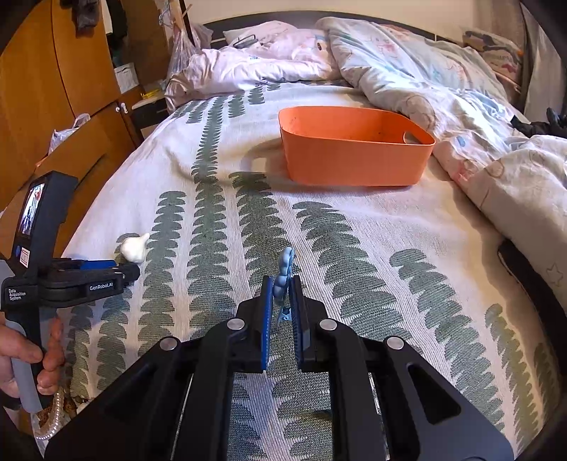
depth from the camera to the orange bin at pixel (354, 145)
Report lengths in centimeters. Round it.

about 21 cm

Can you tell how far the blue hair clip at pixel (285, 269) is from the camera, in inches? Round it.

about 5 in

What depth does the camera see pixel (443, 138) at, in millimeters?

about 271 mm

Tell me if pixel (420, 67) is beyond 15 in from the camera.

yes

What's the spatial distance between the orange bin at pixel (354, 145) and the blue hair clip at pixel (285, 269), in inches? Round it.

about 6 in

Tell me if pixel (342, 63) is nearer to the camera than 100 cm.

yes

